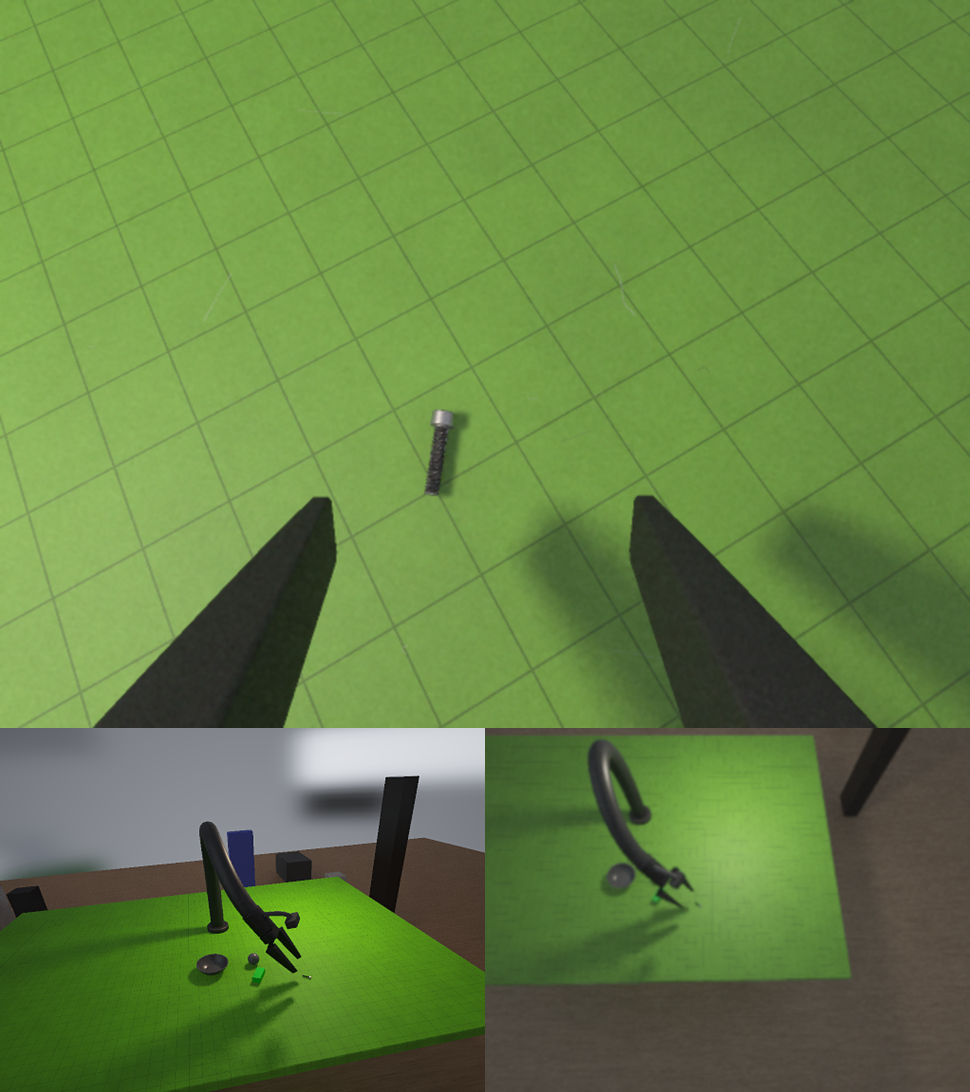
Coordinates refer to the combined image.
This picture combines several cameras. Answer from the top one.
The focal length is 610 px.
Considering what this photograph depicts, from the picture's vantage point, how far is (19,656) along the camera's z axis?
0.604 ft

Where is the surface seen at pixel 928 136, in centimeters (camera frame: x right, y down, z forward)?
(16.4, -8.5, 22.8)

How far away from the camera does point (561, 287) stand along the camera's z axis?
215 mm

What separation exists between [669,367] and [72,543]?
199 millimetres

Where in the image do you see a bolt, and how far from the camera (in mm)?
(438, 448), 192 mm

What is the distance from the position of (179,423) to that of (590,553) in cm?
14.1

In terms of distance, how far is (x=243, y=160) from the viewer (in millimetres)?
240

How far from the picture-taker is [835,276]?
21.1 cm

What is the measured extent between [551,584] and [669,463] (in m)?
0.052

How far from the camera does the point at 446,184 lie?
9.12 inches

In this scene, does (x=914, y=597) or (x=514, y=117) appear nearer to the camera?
(x=914, y=597)

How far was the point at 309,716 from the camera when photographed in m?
0.175

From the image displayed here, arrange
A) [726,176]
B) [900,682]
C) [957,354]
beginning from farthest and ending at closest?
[726,176] > [957,354] > [900,682]

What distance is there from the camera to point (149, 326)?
0.218 meters

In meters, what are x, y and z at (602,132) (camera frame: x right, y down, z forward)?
(0.045, -0.089, 0.236)

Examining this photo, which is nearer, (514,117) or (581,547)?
(581,547)

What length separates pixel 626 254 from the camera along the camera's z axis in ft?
0.715

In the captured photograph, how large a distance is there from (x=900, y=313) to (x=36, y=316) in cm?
30.2
